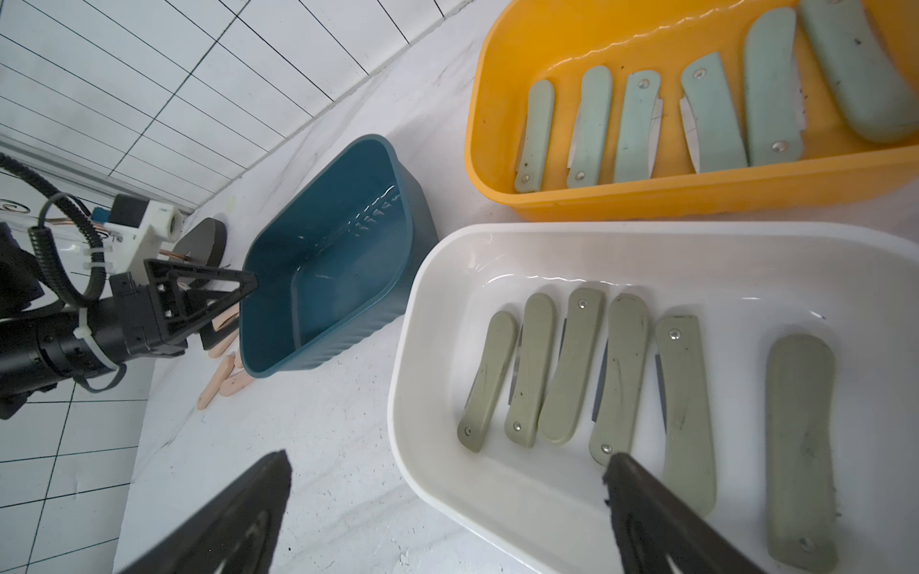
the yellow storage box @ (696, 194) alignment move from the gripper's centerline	Right: 12.6 centimeters / up: 5.4 centimeters.
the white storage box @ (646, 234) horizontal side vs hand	Right.
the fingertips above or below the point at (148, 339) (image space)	Below.
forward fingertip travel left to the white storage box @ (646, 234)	9.5 centimeters.
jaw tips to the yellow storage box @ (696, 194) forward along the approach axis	10.4 centimeters.
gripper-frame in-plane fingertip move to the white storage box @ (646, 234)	Right: 10.0 centimeters / up: 3.7 centimeters.
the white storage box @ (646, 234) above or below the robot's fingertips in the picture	Above.
